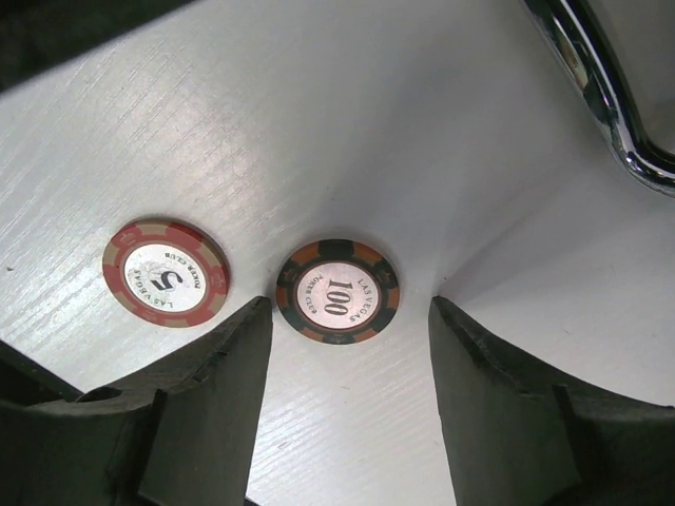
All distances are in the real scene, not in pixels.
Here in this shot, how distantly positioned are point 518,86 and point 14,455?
12.1cm

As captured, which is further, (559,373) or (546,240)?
(546,240)

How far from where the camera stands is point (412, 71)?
0.114 metres

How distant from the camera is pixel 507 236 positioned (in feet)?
0.444

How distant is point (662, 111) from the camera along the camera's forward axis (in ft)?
0.374

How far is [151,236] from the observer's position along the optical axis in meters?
0.140

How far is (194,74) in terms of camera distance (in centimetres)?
11.8

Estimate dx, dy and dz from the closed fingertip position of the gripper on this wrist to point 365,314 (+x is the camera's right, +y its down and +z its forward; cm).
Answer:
(0.5, 0.4, 0.2)

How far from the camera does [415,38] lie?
0.110 metres

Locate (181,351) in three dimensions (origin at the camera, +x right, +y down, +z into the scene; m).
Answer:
(-0.033, 0.021, 0.098)

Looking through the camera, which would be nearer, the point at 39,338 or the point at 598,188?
the point at 598,188

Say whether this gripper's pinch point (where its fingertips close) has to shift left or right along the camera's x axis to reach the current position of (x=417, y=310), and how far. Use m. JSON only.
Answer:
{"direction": "right", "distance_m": 0.022}

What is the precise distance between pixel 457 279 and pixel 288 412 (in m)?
0.087

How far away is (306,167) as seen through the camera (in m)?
0.129

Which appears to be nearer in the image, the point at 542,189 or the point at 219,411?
the point at 219,411

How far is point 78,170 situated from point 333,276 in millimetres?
81

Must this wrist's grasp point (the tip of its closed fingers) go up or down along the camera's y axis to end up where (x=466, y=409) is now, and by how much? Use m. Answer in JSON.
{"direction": "down", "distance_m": 0.018}

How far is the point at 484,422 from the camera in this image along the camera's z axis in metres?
0.086

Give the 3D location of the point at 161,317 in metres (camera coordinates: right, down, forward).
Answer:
(-0.059, 0.022, 0.156)

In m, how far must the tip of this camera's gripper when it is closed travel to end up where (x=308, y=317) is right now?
0.015

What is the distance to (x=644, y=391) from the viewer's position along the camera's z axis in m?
0.164

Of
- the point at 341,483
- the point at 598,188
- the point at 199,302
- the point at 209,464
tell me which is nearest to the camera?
the point at 209,464

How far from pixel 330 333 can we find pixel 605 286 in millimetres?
91

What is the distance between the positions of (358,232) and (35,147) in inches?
3.73

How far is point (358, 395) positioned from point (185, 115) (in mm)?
115

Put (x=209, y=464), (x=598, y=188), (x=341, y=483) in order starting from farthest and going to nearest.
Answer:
(x=341, y=483)
(x=598, y=188)
(x=209, y=464)

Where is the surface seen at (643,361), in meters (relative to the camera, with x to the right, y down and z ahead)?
(0.109, 0.039, 0.157)
